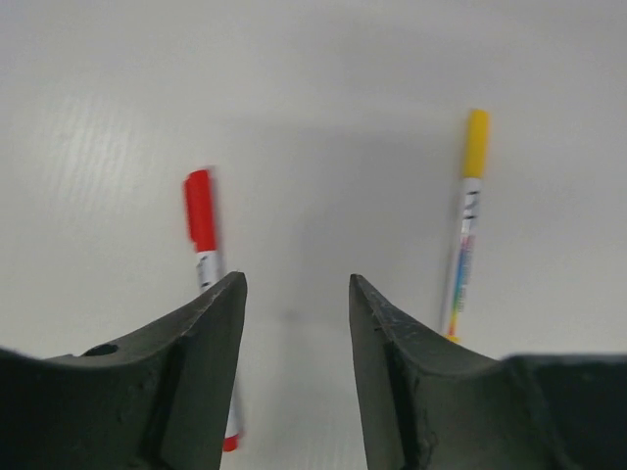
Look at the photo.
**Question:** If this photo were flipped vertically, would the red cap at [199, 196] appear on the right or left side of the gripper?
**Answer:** Left.

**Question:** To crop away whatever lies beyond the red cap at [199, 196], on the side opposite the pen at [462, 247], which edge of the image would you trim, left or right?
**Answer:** Left.

